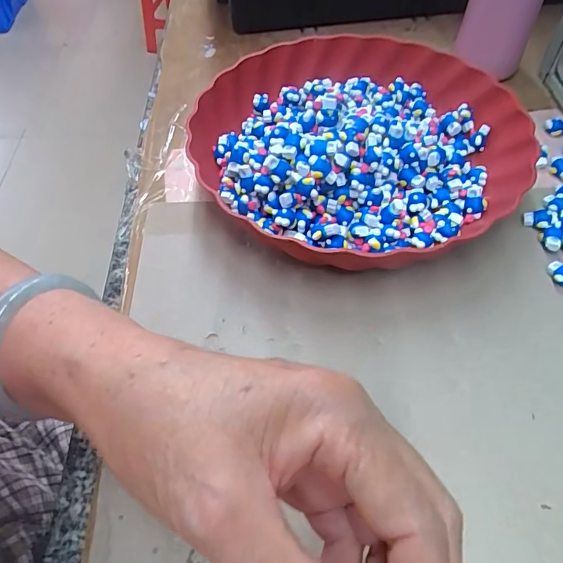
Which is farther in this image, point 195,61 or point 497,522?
point 195,61

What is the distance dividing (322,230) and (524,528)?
0.19 m

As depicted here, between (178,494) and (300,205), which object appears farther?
(300,205)

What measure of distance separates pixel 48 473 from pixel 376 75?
41.5 centimetres

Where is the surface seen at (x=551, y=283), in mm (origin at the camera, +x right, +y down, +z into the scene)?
(182, 1, 318)

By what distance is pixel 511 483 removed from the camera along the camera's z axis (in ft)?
0.79

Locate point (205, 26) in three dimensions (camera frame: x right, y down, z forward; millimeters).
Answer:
(-87, -291, 538)

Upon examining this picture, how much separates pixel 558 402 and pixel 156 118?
1.287ft

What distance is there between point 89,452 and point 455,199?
29.7 cm

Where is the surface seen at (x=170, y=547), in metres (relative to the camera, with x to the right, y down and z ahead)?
(-0.053, 0.127, 0.226)

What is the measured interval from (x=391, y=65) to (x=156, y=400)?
15.22 inches

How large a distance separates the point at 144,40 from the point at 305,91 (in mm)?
1983

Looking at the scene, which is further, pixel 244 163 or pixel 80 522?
pixel 244 163

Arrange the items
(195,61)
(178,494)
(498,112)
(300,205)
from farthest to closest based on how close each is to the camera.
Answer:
(195,61), (498,112), (300,205), (178,494)

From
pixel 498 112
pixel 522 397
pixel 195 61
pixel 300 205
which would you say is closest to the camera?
pixel 522 397

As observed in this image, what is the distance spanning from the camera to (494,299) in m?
0.32

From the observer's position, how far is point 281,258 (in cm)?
33.0

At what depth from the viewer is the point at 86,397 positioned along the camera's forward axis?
0.15m

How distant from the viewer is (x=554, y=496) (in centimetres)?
23.8

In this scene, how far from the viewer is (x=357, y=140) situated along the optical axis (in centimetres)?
31.7

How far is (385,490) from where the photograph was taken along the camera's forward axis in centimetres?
12.5

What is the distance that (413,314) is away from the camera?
0.31 metres

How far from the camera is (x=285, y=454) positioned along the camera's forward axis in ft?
0.43
